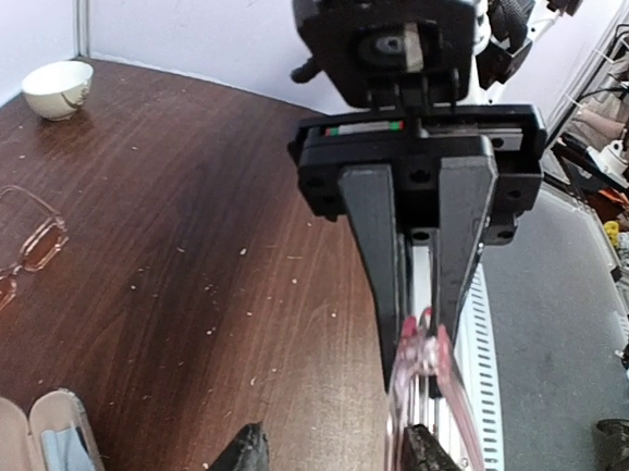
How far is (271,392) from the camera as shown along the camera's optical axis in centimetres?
29.9

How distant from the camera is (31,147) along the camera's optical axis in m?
0.412

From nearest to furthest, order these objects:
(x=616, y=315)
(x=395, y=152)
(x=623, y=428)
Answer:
(x=395, y=152) → (x=623, y=428) → (x=616, y=315)

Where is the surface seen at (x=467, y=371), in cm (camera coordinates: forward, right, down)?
(35.8, 16.7, 14.8)

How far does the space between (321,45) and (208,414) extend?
0.288m

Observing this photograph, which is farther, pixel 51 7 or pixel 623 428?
pixel 51 7

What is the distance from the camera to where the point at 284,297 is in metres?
0.369

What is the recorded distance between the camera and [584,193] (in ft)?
3.366

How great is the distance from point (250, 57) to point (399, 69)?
67.9 cm

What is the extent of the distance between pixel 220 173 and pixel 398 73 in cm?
41.8

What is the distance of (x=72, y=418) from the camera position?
0.685 feet

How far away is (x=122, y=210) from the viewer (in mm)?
387

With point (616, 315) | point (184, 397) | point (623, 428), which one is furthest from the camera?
point (616, 315)

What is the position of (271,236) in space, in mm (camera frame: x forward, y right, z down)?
(420, -49, 1)

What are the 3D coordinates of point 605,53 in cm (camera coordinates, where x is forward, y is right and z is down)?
(47.5, 53.4, -34.8)

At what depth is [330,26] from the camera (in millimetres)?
65

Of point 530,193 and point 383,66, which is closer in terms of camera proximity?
point 383,66

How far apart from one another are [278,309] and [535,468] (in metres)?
0.334

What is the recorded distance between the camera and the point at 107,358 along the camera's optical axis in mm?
275

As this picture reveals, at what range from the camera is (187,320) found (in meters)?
0.323

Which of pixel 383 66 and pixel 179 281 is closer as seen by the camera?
pixel 383 66

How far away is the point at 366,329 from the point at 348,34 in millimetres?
336

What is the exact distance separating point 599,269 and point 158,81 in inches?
36.69
